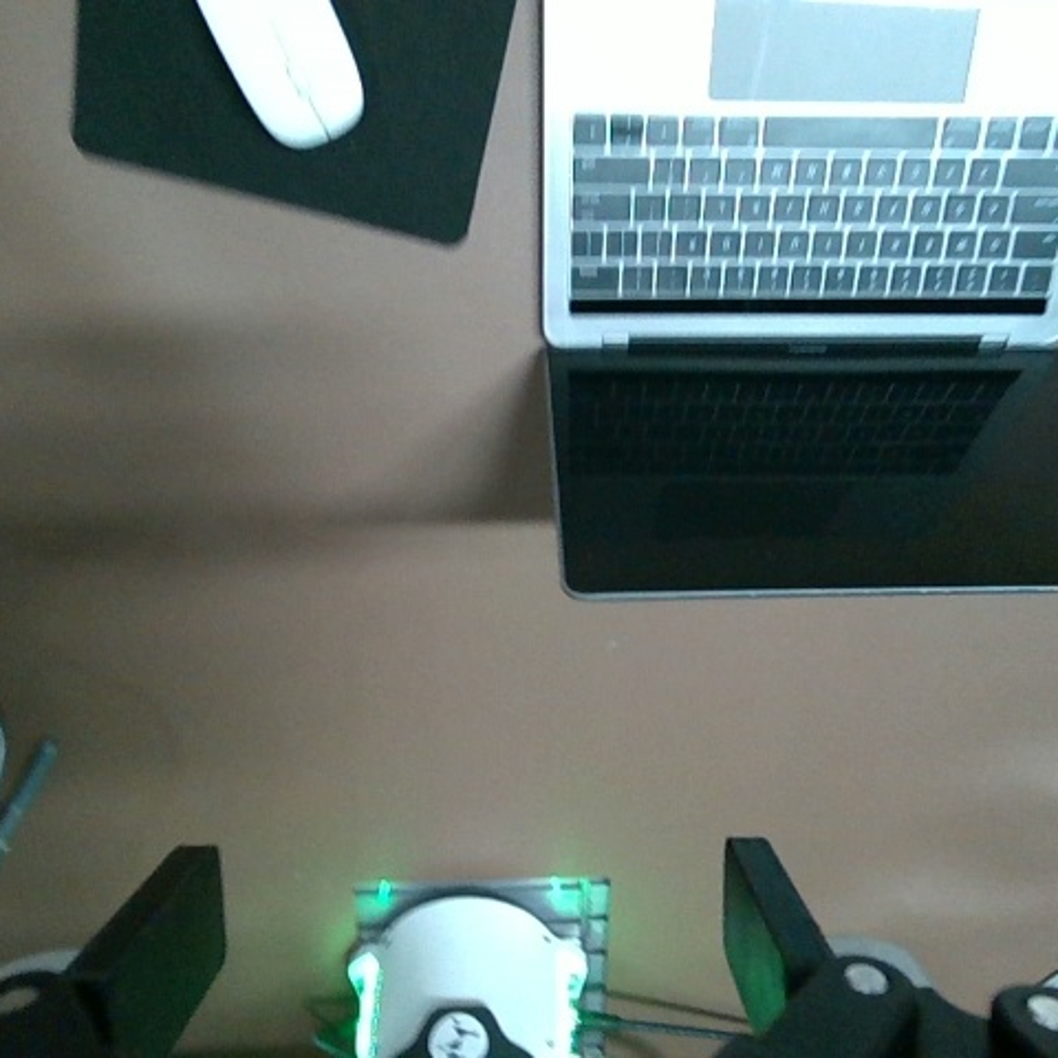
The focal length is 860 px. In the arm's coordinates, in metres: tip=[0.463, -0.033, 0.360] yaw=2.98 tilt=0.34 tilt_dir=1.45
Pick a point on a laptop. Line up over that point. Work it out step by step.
Laptop: at (821, 208)
Where the gripper would land: (499, 381)
Offset right in the picture ≈ 0.177 m
Offset up in the picture ≈ 0.092 m
Picture right, in the arm's axes = (cos(yaw), sin(yaw)) = (cos(2.98), sin(2.98)) = (-0.987, 0.161)
Picture up, in the arm's axes = (-sin(yaw), cos(yaw)) = (-0.161, -0.987)
Move = offset right * picture right + offset up * picture up = 0.177 * (-0.987, 0.161) + 0.092 * (-0.161, -0.987) = (-0.190, -0.062) m
New position = tip + move = (0.463, -0.033) + (-0.190, -0.062) = (0.273, -0.095) m
Length of the move = sqrt((-0.190)^2 + (-0.062)^2) = 0.200 m
Lined up before the move (within 0.02 m)? 0.200 >= 0.02, so no
